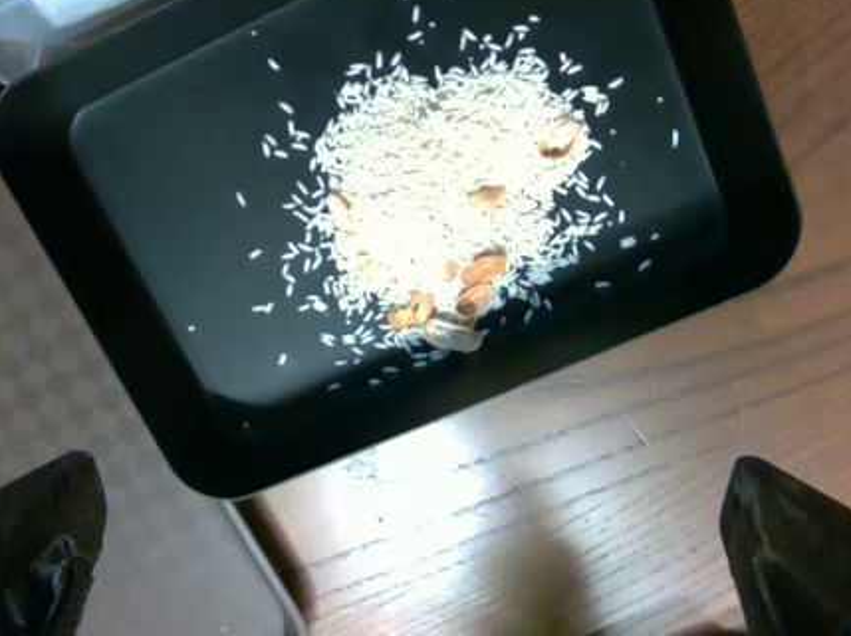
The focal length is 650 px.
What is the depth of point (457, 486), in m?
0.314
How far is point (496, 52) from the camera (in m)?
0.265
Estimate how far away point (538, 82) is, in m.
0.267
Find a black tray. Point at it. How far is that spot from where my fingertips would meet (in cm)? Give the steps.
Where the fingertips would meet: pixel (403, 512), depth ~ 9.5 cm
Black tray: pixel (129, 127), depth ~ 27.5 cm
Ahead = object depth - fingertip depth = 27.5 - 9.5 = 18.0 cm
Right of the fingertips ~ -11.8 cm
Down from the fingertips ~ -9.9 cm
Distance = sqrt(ahead**2 + right**2 + down**2) = sqrt(18.0**2 + (-11.8)**2 + (-9.9)**2) = 23.7 cm
